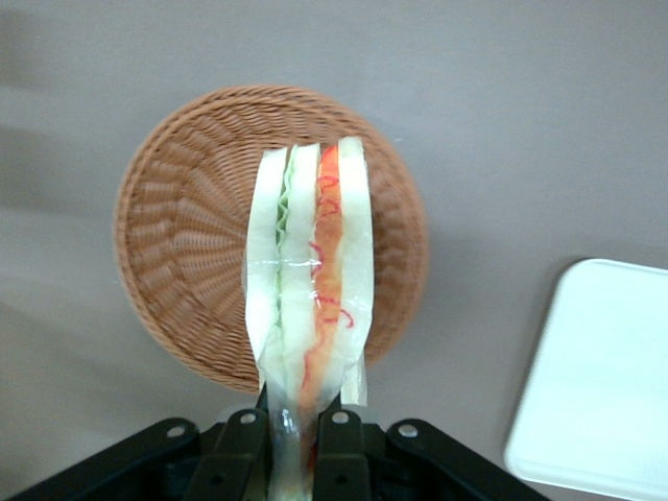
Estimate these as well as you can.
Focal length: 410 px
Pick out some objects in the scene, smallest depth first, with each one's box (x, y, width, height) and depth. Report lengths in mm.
- brown wicker basket: [115, 86, 313, 306]; 414 mm
- white plastic tray: [505, 259, 163, 242]; 445 mm

